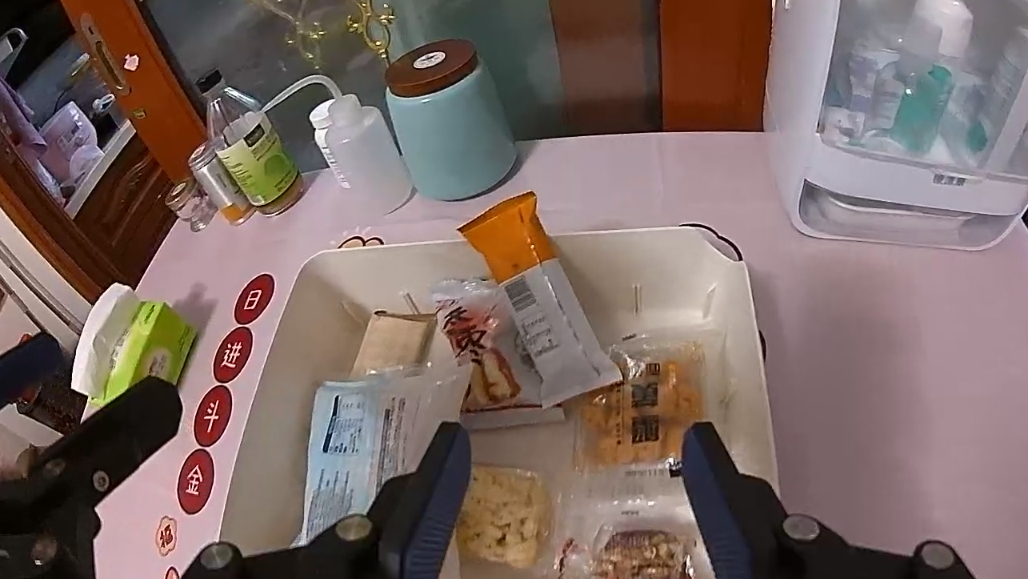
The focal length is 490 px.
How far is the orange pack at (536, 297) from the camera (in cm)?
30.1
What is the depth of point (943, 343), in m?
0.32
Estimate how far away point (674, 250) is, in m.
0.31
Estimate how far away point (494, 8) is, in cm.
43.1
